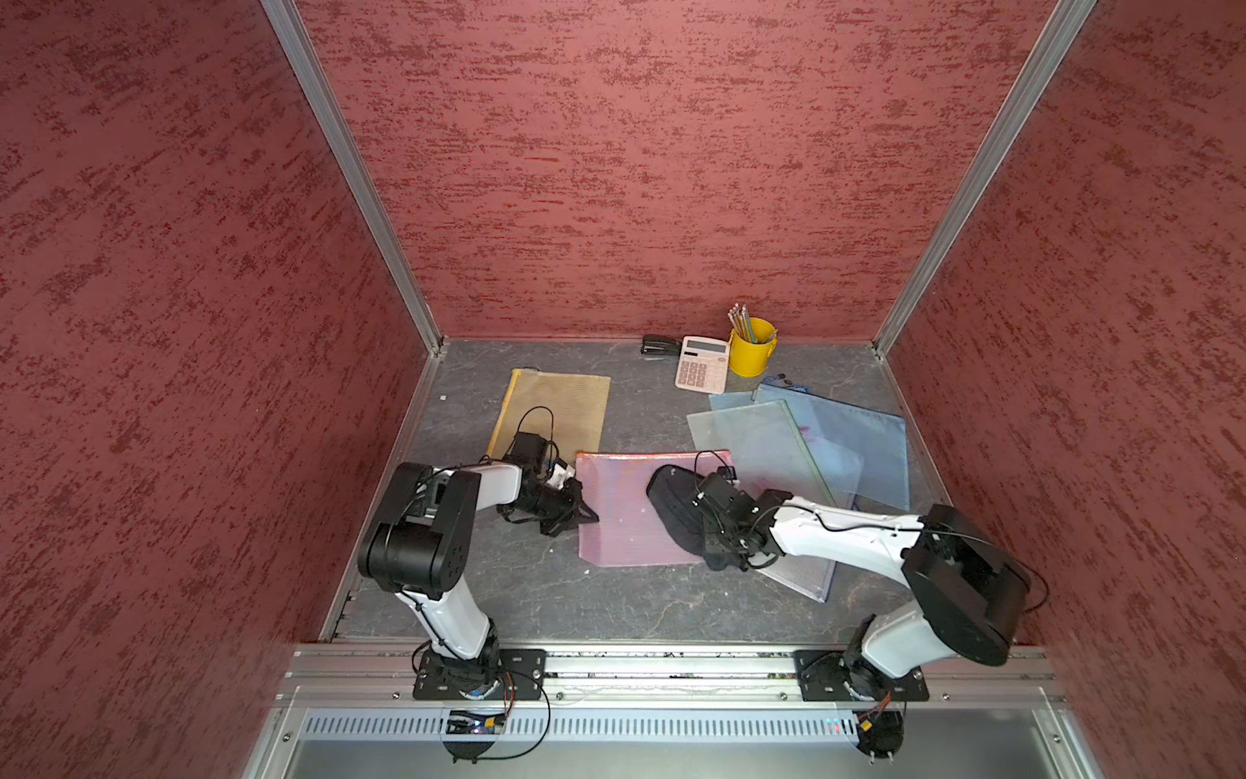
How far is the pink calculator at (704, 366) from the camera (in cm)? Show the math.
True size ~ 12.6 cm
Endpoints: (678, 363), (730, 368)
Size in pixels = sqrt((730 - 678)**2 + (368 - 363)**2) = 52 px
Focal length ~ 470 px
Distance = focal length * true size / size in pixels = 470 * 12.6 / 52 = 113.9 cm
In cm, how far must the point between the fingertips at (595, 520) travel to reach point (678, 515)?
16.3
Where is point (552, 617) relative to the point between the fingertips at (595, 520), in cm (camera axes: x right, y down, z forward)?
-6.4, 13.5, -11.0
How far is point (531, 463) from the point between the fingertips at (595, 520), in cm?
20.3
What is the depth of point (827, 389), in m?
1.145
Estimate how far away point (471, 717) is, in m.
0.742
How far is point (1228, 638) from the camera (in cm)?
53.7
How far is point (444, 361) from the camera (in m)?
1.212
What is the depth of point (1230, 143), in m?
0.543
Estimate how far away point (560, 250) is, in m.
1.049
